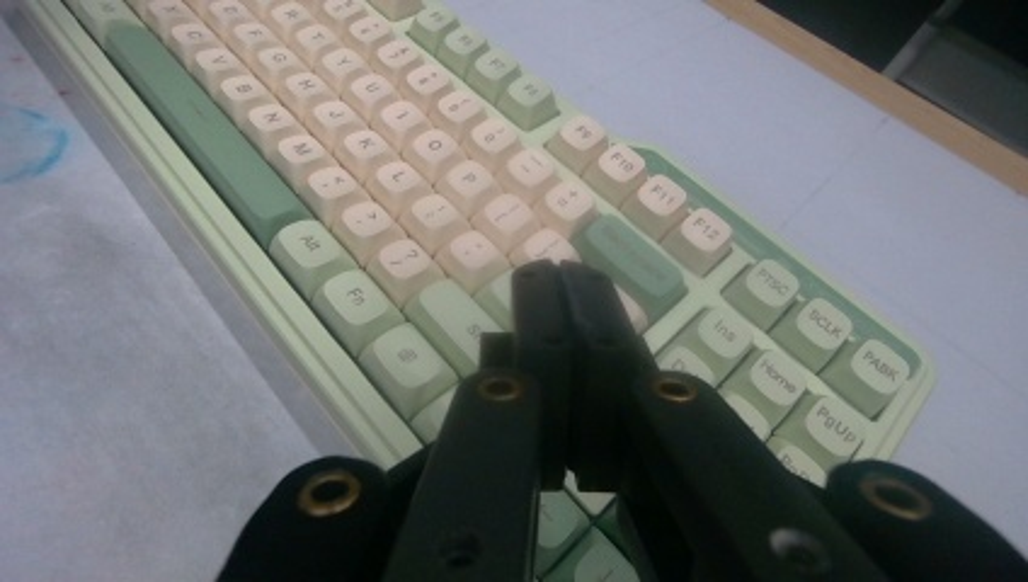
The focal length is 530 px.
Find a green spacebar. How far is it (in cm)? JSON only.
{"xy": [258, 197], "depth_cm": 16.0}
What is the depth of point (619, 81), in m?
0.286
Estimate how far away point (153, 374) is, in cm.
15.2
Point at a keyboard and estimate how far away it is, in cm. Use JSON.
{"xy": [377, 166], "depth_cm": 17.6}
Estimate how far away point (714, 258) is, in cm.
17.2
